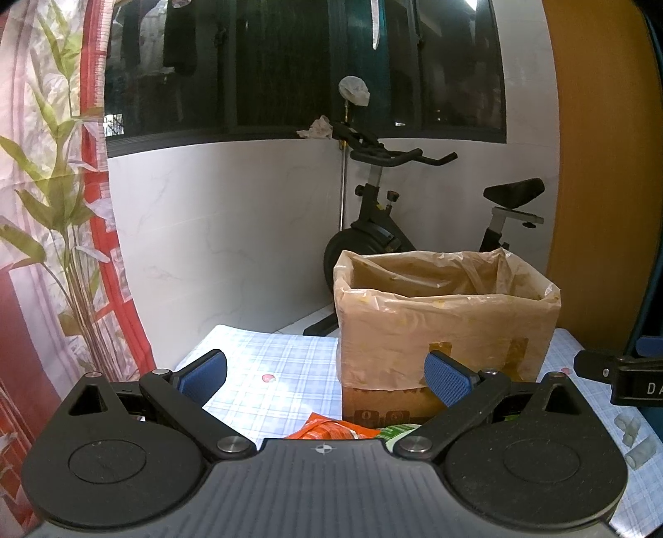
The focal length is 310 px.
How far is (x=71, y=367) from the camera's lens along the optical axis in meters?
0.437

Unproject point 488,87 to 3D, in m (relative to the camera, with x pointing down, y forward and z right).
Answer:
(-0.862, 1.062, 0.738)

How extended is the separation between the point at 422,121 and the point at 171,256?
136.8 cm

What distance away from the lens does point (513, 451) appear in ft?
0.162

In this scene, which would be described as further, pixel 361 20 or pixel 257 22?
pixel 361 20

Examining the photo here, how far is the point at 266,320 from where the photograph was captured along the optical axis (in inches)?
60.73

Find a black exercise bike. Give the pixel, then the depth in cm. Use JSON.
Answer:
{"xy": [377, 219], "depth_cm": 136.4}

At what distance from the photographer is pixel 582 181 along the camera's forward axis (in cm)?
51.9

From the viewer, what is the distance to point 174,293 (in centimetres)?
115.1

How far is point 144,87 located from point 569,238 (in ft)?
5.182

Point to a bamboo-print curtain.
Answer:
[50, 186]

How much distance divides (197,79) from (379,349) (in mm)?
1398

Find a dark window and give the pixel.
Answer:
(290, 66)

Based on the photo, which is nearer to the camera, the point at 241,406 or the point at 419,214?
the point at 241,406

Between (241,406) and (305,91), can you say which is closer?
(241,406)

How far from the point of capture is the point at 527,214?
35.71 inches

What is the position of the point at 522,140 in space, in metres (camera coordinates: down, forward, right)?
(-0.585, 1.021, 0.836)

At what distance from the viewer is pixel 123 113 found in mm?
927

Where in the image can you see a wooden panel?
(597, 166)

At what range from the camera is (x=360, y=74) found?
5.214 ft

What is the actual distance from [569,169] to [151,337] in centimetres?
148.8
